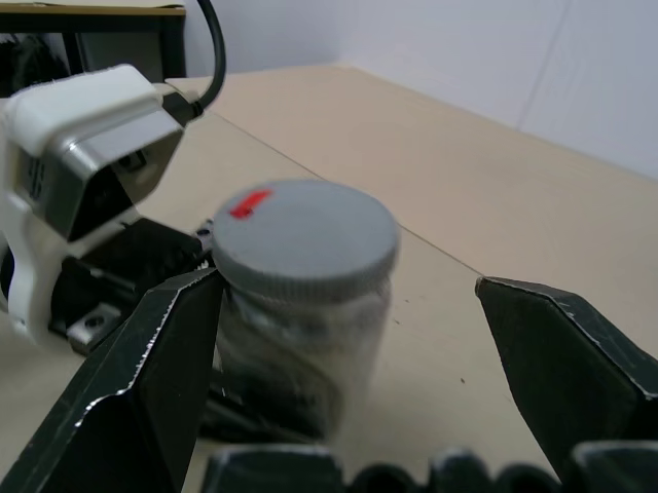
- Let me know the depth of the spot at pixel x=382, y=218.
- about 10.8 cm
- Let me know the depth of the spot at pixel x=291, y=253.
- about 9.1 cm
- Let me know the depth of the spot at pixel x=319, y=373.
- about 10.6 cm
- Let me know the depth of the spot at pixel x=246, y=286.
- about 9.0 cm
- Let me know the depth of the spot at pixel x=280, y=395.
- about 11.3 cm
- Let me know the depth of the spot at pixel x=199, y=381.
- about 7.8 cm
